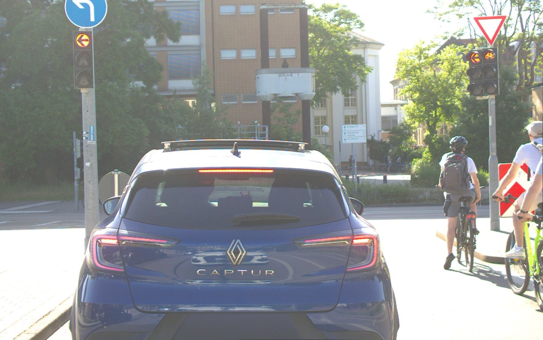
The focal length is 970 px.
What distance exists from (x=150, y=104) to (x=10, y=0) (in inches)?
604

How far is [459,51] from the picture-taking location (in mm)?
78001

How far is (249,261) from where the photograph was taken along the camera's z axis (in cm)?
479

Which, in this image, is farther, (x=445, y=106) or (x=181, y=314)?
(x=445, y=106)

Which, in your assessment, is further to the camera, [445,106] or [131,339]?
[445,106]

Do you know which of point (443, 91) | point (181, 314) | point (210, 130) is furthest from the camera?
point (443, 91)

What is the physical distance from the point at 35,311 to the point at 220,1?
7222 cm

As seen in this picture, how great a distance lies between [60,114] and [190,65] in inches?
1165

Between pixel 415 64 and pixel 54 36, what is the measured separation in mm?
36889

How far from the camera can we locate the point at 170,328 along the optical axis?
4.91m

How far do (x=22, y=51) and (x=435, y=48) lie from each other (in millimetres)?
31971

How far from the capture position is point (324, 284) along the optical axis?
491 centimetres

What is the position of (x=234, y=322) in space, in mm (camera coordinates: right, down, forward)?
(-174, 770, 4839)

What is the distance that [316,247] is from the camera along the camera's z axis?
4.89 metres

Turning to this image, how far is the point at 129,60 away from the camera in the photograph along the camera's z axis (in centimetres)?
5431

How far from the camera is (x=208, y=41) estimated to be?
79721 millimetres

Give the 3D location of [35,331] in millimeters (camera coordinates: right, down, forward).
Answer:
(-1895, 1326, 7839)

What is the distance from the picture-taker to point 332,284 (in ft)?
16.1

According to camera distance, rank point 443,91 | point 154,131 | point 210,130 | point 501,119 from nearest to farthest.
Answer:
point 501,119 < point 210,130 < point 154,131 < point 443,91

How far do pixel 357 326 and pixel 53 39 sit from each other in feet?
156

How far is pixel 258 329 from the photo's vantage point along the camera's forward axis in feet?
16.3

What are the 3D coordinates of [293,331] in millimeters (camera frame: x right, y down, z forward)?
(119, 800, 4756)

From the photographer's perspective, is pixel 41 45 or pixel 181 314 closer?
pixel 181 314
